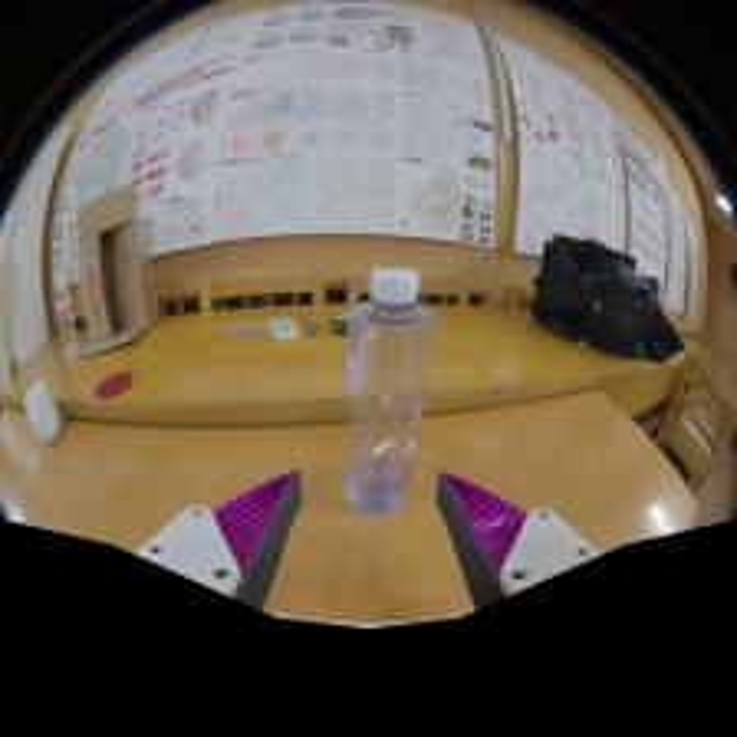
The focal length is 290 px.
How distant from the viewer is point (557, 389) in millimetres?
470

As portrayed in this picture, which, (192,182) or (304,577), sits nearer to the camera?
(304,577)

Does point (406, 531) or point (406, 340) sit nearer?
point (406, 340)

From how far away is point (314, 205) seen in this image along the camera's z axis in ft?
2.20

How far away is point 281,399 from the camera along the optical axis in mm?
367

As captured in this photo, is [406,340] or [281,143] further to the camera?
[281,143]

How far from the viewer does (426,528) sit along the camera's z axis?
0.838ft

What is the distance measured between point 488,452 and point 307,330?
416 millimetres

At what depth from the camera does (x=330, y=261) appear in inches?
30.01

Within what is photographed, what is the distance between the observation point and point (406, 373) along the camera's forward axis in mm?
203

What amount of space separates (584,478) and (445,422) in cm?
23.3

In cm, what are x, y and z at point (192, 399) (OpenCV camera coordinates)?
(-24.7, 4.5, 34.7)

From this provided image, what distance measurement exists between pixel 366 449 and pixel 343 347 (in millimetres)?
307

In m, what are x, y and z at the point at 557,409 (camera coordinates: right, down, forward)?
(0.346, 0.077, 0.442)

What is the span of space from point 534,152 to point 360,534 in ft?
3.83

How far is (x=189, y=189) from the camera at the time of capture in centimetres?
55.9

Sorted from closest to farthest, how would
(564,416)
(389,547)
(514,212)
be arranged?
(389,547)
(564,416)
(514,212)

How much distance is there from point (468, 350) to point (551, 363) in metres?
0.19

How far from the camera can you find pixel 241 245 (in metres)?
0.69

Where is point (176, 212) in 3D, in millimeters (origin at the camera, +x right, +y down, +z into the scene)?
(-544, -438, 578)

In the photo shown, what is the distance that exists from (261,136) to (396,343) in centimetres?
76.7

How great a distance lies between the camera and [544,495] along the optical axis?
0.28 m

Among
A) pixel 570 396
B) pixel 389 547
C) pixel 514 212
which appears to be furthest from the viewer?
pixel 514 212
